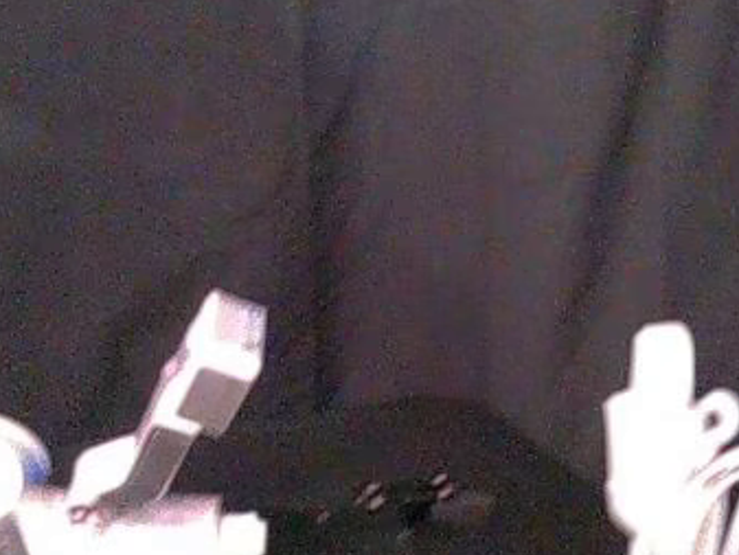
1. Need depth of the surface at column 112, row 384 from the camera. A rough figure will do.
81 centimeters.
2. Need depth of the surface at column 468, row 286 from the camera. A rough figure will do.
90 centimeters.
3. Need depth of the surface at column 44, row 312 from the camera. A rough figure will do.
78 centimeters.
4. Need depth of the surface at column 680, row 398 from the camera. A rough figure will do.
31 centimeters.
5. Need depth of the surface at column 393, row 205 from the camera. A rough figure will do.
86 centimeters.
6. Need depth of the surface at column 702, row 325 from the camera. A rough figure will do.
92 centimeters.
